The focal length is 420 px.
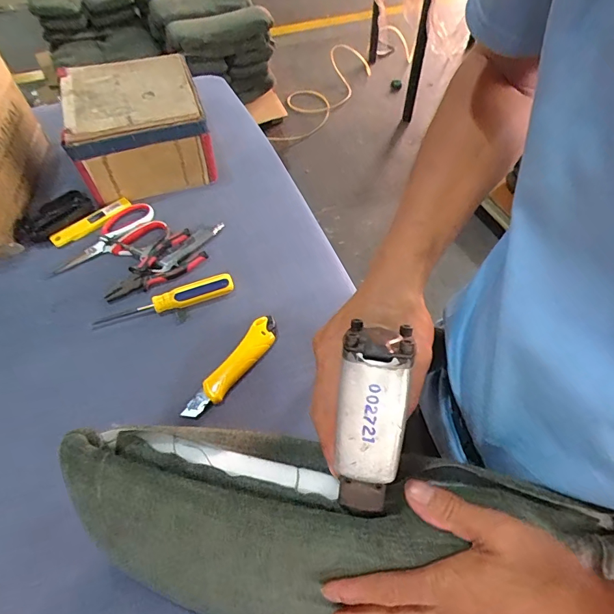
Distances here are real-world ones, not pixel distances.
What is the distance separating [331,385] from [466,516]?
0.12m

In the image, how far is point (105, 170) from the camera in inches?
26.54

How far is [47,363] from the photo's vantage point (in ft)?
1.86

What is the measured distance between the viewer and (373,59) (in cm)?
230.5

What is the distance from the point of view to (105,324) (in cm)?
59.1

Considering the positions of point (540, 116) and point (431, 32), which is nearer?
point (540, 116)

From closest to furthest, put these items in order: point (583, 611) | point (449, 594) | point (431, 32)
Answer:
1. point (583, 611)
2. point (449, 594)
3. point (431, 32)

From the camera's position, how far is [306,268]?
2.202ft

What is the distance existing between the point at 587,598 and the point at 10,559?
52.6 cm

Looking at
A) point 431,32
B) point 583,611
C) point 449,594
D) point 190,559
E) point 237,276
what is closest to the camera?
point 583,611

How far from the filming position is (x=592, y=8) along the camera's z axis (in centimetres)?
19.6

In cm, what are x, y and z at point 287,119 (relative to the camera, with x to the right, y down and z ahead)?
(-9.9, -93.2, 209.0)

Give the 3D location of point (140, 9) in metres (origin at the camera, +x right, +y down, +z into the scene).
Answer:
(-0.815, -1.454, 2.056)

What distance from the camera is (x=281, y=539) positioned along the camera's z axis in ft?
0.94

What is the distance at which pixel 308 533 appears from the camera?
0.28 meters

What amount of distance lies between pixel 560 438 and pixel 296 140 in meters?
1.97

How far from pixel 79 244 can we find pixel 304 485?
1.853ft

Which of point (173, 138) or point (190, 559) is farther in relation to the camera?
point (173, 138)

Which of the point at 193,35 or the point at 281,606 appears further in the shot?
the point at 193,35

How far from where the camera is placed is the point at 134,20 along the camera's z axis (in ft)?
6.91

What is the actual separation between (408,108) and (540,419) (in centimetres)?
208.6

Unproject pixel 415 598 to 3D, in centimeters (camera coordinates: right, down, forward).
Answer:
(6.8, 18.4, 26.5)

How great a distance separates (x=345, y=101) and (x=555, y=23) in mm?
2233
